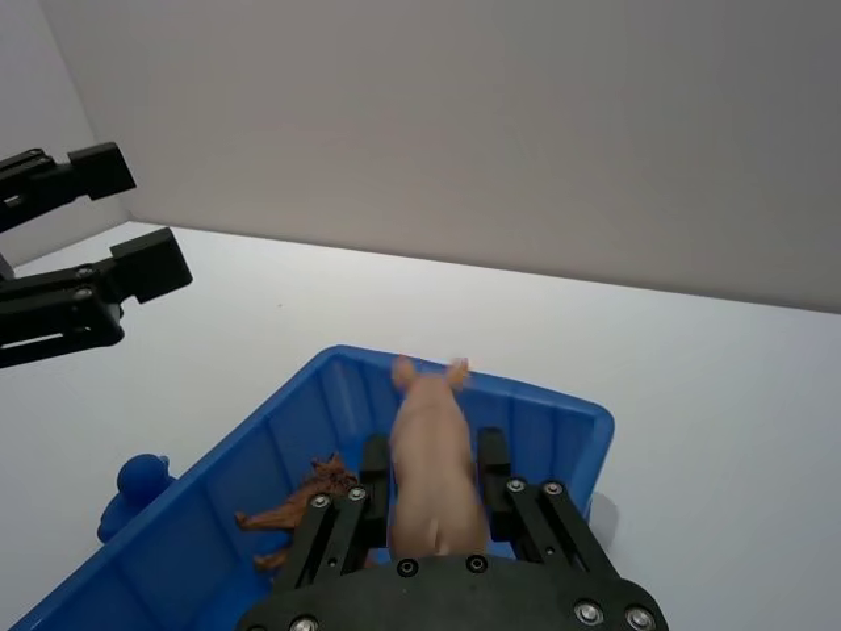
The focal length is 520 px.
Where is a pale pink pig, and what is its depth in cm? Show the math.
Pixel: (432, 460)
Endpoints: (392, 456), (471, 455)
Size in pixels = √((471 − 392)² + (456 − 455)²) = 79 px
Physical size ≈ 2.4 cm
Distance = focal length × physical size / size in pixels = 520 × 2.4 / 79 = 15.8 cm
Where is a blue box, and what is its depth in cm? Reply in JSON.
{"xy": [296, 421], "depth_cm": 30.0}
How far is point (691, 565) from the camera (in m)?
0.253
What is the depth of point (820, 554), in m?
0.251
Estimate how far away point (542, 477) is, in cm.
29.2
